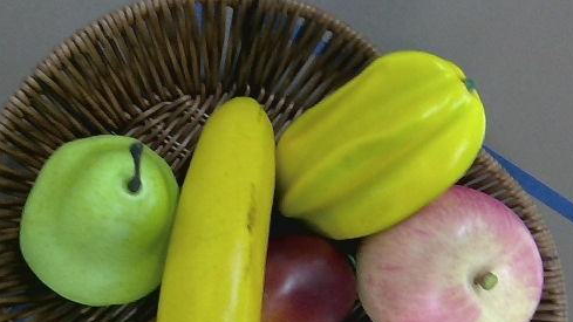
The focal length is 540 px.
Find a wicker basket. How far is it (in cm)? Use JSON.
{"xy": [59, 79], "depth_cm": 24.2}
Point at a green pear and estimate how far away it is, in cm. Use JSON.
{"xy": [94, 218], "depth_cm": 20.1}
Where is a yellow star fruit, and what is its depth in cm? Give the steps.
Location: (381, 141)
Endpoints: (287, 216), (469, 82)
Span in the image = √((469 − 287)² + (216 − 82)²) = 226 px
True span ≈ 8.9 cm
Distance = focal length × true span ÷ span in the image = 540 × 8.9 ÷ 226 = 21.3 cm
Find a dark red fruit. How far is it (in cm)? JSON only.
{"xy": [305, 294], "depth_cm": 22.8}
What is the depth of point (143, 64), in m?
0.261
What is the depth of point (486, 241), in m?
0.222
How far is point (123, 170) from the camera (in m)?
0.204
